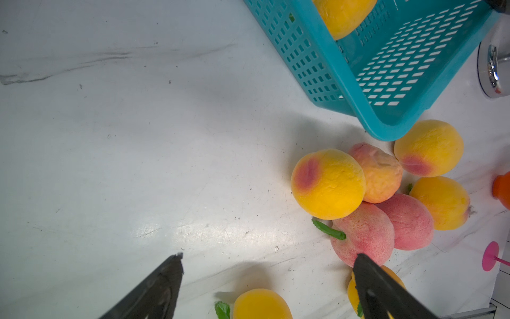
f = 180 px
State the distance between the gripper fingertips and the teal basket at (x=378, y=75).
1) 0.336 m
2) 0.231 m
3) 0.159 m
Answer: 2
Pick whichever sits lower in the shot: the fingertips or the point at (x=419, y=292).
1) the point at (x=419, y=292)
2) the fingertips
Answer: 1
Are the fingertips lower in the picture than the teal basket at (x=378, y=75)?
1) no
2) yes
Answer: 2
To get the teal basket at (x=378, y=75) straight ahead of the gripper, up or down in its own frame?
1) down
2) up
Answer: 2
